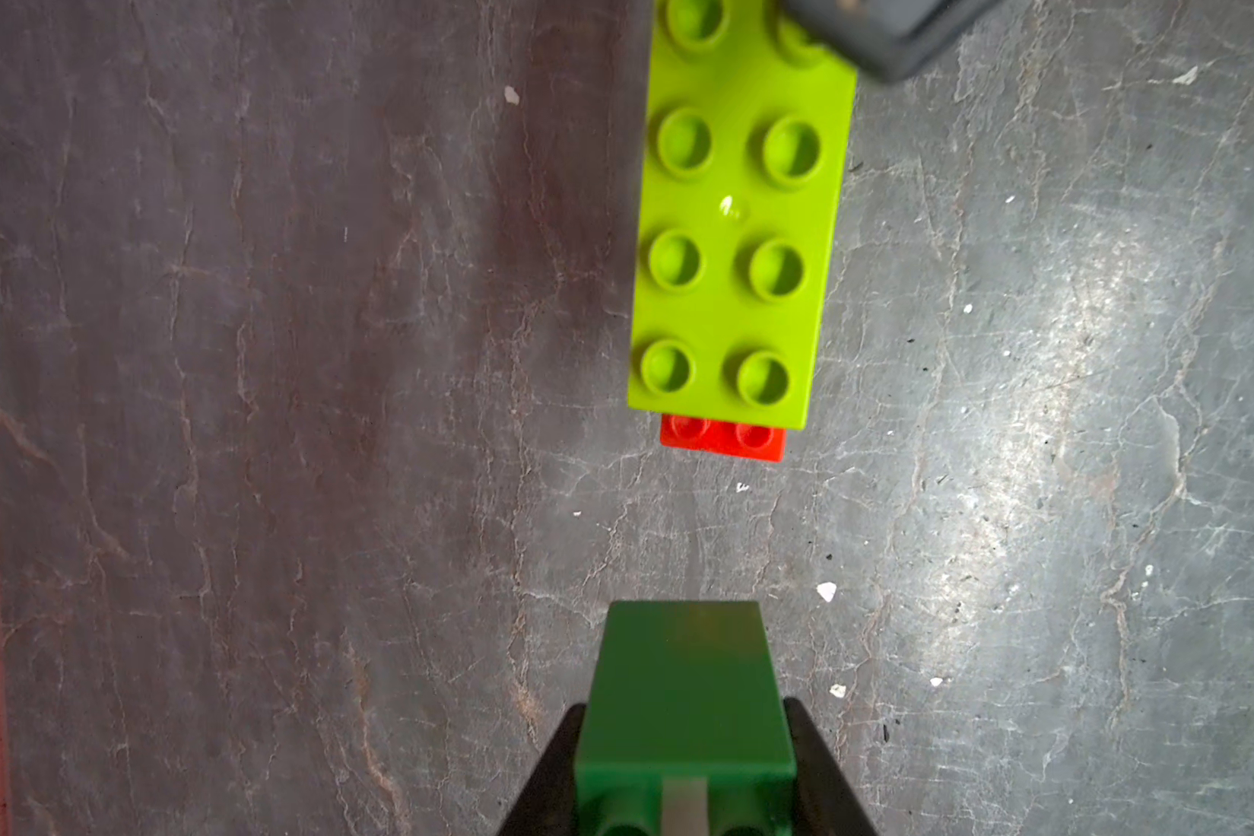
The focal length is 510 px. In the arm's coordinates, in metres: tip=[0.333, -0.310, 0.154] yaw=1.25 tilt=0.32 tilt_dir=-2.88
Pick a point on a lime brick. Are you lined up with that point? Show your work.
Lime brick: at (752, 96)
Spot straight below the gripper: (684, 727)
Offset right in the picture ≈ 0.010 m
Offset up in the picture ≈ 0.099 m
Picture right, in the arm's axes = (cos(yaw), sin(yaw)) = (cos(1.25), sin(1.25)) = (0.315, 0.949)
Picture up, in the arm's axes = (-sin(yaw), cos(yaw)) = (-0.949, 0.315)
Move = offset right × picture right + offset up × picture up = 0.010 × (0.315, 0.949) + 0.099 × (-0.949, 0.315) = (-0.091, 0.041) m
Target = tip + move = (0.333, -0.310) + (-0.091, 0.041) = (0.242, -0.269) m
Length of the move = √((-0.091)² + 0.041²) = 0.100 m
Lined up (within 0.02 m)? 0.100 ≥ 0.02, so no
